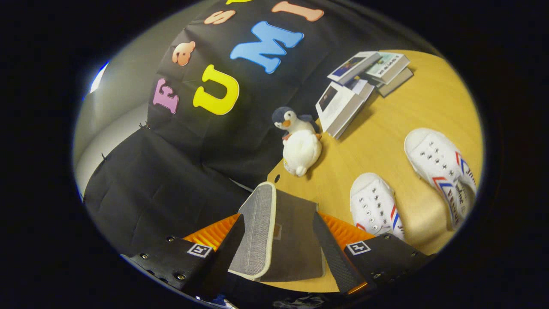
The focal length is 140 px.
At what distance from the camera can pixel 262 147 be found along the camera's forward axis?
916mm

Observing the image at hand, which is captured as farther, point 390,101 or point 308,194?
point 308,194

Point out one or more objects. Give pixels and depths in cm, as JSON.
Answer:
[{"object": "plush penguin", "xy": [300, 146], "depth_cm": 46.7}, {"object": "wooden table", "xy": [386, 142], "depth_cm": 25.1}, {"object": "grey fabric storage box lid", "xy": [291, 240], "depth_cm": 22.4}]

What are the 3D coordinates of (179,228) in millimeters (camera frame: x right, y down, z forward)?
(-632, 506, 634)

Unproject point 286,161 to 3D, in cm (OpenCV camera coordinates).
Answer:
(3.2, 0.5, 53.0)

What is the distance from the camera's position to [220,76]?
617mm

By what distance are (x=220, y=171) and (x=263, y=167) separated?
377 mm

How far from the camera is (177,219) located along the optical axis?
2.189 ft

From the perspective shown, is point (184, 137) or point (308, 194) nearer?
point (308, 194)

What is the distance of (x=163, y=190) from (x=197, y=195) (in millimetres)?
268

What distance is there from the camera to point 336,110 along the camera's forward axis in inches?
14.24

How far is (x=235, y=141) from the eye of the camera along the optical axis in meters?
0.91

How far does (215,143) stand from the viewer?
93.3 centimetres

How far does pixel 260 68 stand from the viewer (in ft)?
1.89

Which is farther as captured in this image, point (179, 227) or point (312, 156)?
point (179, 227)

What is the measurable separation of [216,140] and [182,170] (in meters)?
0.39

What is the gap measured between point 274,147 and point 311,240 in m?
0.72

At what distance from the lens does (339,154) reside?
15.68 inches
